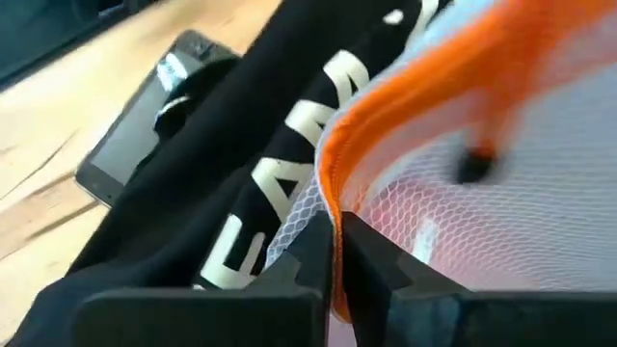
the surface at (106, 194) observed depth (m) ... 0.240
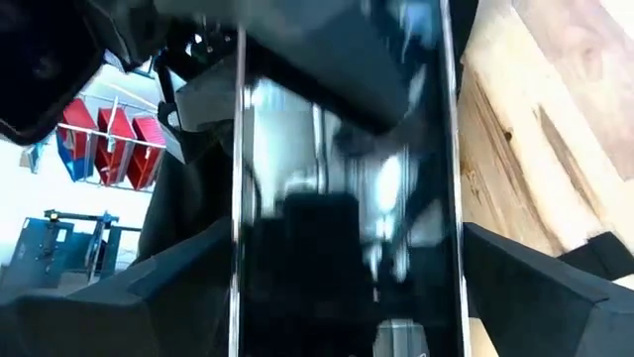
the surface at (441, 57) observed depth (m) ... 0.100
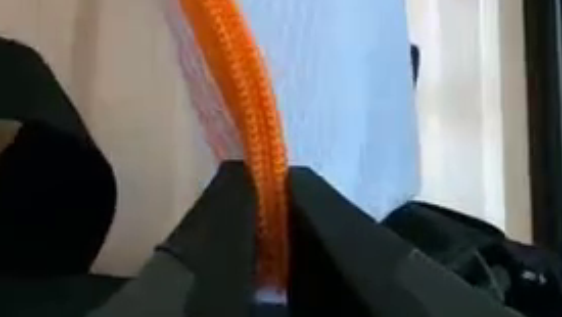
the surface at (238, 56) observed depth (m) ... 0.101
